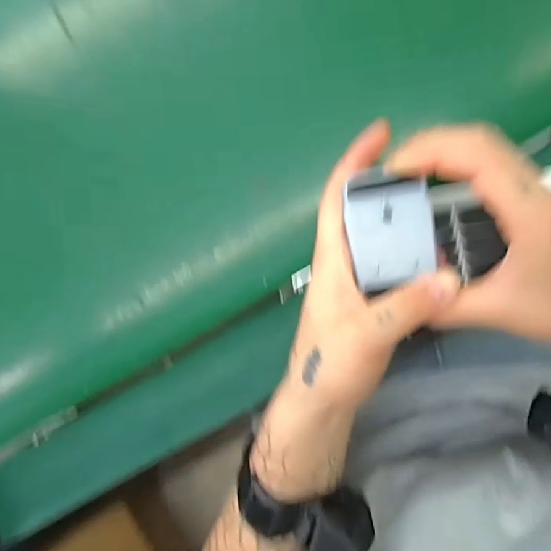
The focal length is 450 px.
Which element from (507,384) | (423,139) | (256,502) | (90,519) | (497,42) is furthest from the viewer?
(90,519)

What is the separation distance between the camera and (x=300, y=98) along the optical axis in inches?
31.30

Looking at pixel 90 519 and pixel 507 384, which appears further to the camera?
pixel 90 519

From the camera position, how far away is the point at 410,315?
221 mm

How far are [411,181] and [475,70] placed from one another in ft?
1.971

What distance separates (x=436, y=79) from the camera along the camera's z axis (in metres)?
0.721

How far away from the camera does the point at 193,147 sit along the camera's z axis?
77.8cm

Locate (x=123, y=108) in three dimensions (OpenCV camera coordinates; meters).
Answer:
(-0.244, -0.271, 0.703)

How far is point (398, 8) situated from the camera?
69.5 cm

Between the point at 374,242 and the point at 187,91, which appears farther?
the point at 187,91

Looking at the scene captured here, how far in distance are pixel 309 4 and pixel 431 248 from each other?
68.1 cm

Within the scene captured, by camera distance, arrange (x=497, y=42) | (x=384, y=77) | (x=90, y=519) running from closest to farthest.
1. (x=497, y=42)
2. (x=384, y=77)
3. (x=90, y=519)

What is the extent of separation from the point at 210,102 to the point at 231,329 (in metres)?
0.552

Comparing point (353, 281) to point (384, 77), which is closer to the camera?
point (353, 281)

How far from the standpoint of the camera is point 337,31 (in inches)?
29.50

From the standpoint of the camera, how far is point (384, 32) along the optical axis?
71.6 centimetres

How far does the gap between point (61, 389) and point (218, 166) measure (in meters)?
0.454

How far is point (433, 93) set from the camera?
28.86 inches

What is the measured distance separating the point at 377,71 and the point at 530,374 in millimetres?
578

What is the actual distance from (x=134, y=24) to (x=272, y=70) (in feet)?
0.790

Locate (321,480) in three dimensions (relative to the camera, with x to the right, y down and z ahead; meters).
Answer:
(0.030, 0.127, 0.302)

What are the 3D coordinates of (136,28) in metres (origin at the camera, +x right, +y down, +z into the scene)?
(-0.211, -0.374, 0.646)

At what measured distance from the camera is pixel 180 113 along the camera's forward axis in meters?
0.744
